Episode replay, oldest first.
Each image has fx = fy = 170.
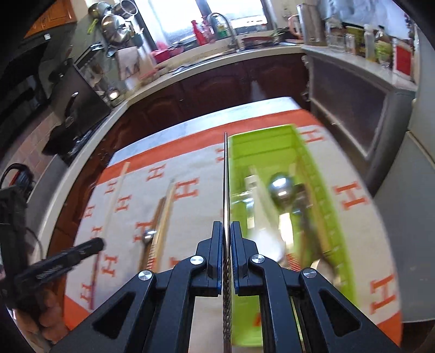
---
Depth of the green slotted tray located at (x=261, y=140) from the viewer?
Roughly 27.5 cm.
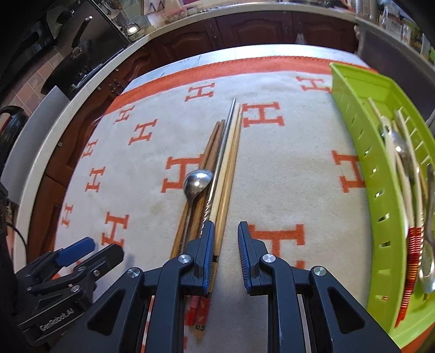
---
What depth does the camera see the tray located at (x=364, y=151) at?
Roughly 11.0 cm.
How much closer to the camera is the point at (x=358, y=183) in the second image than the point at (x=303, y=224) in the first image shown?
6.5 cm.
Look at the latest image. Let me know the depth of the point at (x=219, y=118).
Roughly 18.9 cm.
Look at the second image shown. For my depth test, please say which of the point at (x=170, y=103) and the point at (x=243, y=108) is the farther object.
The point at (x=170, y=103).
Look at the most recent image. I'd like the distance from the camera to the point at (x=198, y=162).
Roughly 16.7 cm.
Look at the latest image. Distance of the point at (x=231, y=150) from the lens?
Roughly 16.2 cm.
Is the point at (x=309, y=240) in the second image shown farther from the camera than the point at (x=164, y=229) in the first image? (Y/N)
N.
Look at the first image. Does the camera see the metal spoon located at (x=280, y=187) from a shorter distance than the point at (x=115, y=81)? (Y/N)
Y.
